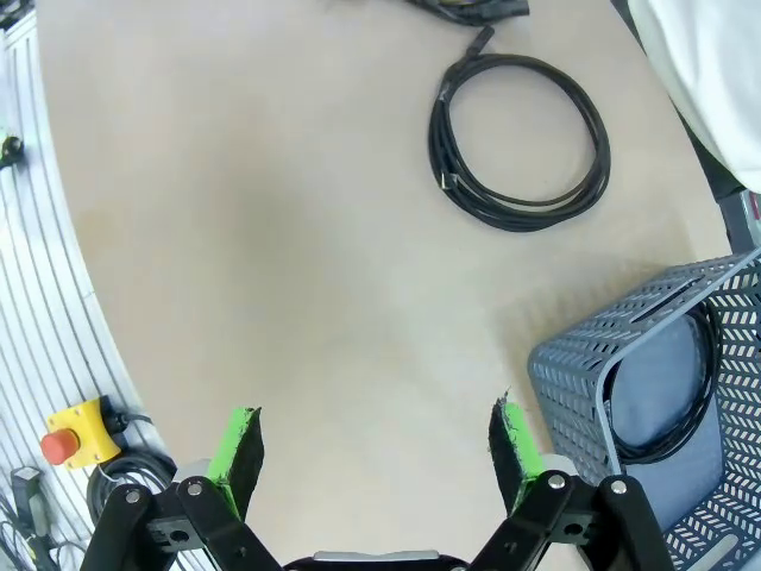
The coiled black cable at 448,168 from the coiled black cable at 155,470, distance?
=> Approximately 460 millimeters
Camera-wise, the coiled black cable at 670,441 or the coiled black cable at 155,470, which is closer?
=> The coiled black cable at 670,441
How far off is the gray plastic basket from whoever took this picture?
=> Approximately 359 millimeters
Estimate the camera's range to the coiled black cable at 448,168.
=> Approximately 329 millimeters
